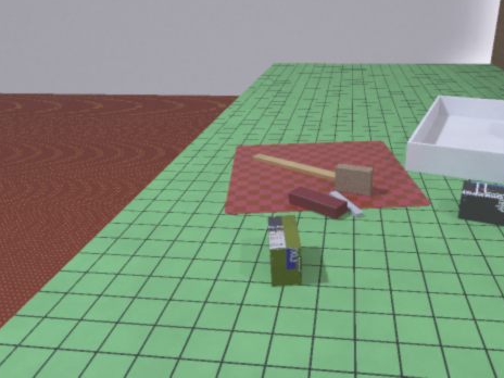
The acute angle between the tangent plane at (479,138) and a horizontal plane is 0 degrees.
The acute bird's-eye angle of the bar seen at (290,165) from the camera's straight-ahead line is 47 degrees.
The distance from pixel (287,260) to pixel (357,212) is 166 millimeters.
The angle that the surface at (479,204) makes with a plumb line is 0 degrees.
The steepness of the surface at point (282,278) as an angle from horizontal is 90 degrees.
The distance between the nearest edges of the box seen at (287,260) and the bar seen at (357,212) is 102 millimeters.
